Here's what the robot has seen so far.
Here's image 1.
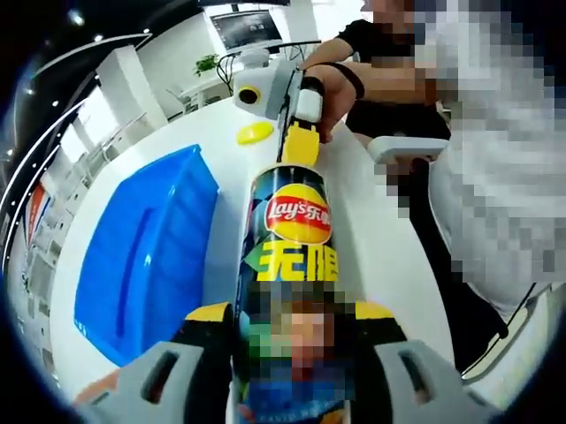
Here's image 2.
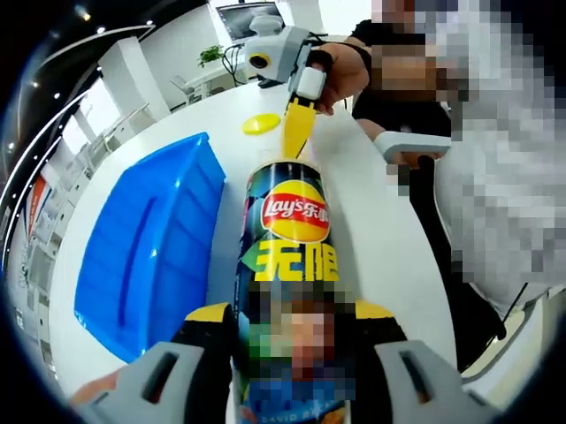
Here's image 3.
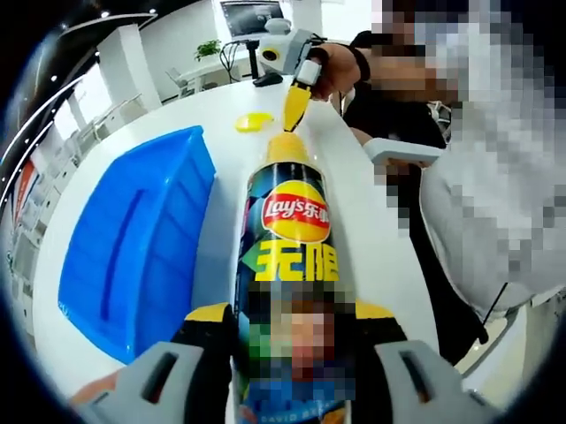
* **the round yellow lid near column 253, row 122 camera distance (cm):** 29.5
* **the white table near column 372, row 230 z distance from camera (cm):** 16.8
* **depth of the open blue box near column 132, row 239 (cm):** 17.7
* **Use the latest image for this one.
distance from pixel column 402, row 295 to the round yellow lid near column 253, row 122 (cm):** 32.8
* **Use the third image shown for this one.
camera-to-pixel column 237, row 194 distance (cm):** 20.7
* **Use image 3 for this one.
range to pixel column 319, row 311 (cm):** 7.6
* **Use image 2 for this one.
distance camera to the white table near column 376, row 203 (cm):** 17.5
